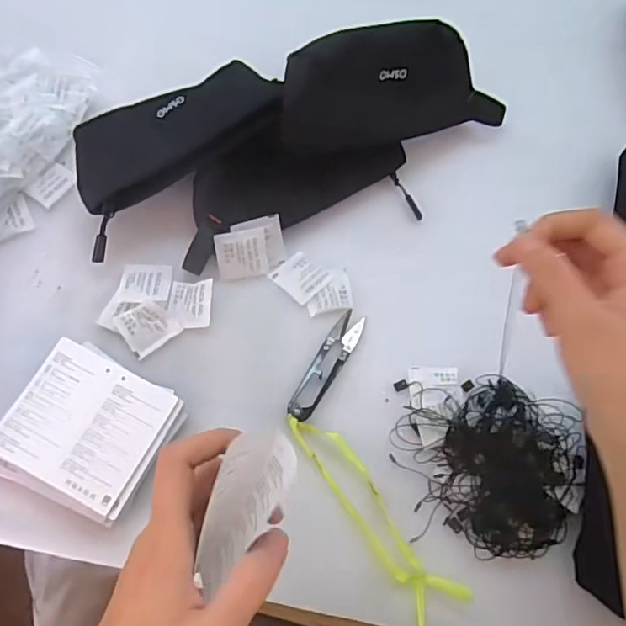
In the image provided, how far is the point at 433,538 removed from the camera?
0.406 meters

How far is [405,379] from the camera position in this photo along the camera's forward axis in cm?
45.0

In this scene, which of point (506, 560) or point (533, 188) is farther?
point (533, 188)

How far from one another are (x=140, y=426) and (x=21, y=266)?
17.9 centimetres

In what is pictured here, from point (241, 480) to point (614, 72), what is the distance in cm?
56.5

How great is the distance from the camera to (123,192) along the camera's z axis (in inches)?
17.70

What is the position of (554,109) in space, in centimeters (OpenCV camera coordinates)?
(23.9, -20.1, 56.9)

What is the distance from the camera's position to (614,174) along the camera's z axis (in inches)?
20.16

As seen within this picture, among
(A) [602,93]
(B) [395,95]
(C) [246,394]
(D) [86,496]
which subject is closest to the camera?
(D) [86,496]

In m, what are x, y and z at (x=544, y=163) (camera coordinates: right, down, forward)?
(0.215, -0.138, 0.534)

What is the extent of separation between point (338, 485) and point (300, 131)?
0.277 meters

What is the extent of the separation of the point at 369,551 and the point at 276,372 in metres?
0.144

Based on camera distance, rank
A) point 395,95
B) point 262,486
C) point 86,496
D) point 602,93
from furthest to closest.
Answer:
point 602,93
point 395,95
point 86,496
point 262,486

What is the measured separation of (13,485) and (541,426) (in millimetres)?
380

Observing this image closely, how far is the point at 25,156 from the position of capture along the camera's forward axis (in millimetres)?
490

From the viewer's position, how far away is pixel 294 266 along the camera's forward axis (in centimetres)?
48.0

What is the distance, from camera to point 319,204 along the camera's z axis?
1.641 ft

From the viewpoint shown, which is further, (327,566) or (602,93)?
(602,93)

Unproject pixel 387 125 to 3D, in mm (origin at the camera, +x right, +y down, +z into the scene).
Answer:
(64, -162, 499)

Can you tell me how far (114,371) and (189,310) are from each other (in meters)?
0.074

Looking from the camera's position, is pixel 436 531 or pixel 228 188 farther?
pixel 228 188

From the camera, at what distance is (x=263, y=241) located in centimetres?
46.9

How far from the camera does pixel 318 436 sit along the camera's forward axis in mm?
414
